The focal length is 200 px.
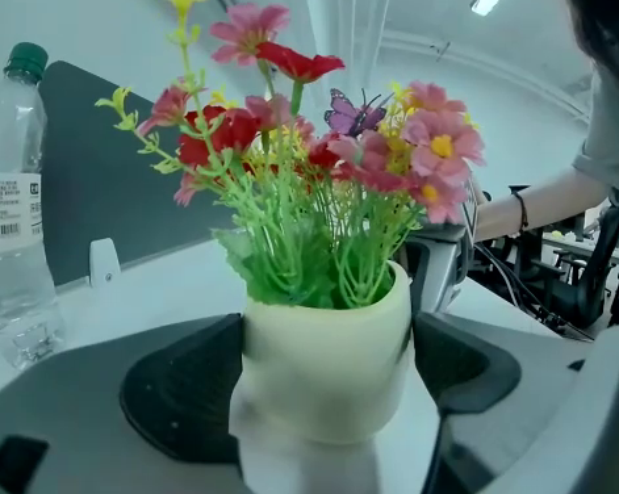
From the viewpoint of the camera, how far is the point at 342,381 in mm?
63

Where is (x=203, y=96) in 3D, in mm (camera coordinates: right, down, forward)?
(-444, -581, 618)

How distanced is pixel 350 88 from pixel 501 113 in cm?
193.4

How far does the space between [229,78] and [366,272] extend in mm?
1118

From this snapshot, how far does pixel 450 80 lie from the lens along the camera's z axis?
4.772 feet

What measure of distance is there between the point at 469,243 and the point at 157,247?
1.493 ft

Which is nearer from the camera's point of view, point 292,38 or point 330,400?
point 330,400

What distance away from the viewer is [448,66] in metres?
1.399

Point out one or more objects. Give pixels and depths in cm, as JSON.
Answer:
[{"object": "cream flower pot", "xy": [325, 367], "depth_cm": 6.3}]

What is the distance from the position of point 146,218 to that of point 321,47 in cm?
168.8

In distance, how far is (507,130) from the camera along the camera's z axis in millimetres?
1436

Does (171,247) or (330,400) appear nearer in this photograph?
(330,400)

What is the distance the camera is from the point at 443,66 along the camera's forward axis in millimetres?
1416

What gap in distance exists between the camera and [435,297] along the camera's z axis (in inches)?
4.46

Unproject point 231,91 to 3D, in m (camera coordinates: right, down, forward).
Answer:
(-0.408, -0.757, 0.787)

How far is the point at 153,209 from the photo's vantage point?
0.287 metres

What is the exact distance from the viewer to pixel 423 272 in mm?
133
